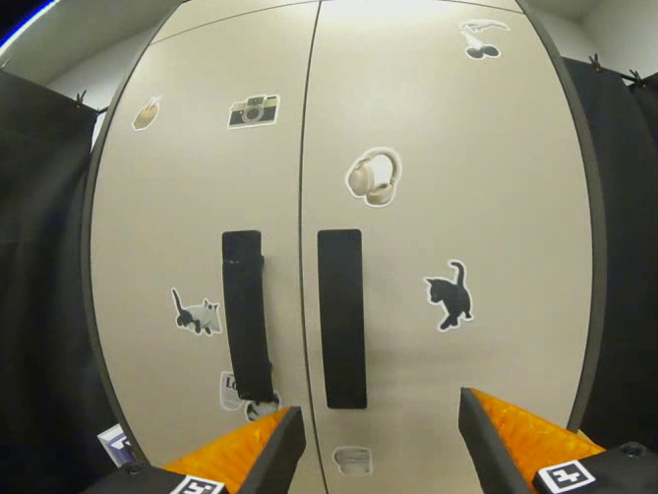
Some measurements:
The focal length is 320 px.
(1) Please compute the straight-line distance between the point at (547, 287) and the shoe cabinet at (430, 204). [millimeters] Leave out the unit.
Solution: 133
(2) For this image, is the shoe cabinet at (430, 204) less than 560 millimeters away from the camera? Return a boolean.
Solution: true
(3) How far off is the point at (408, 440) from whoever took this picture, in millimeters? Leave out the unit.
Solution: 237
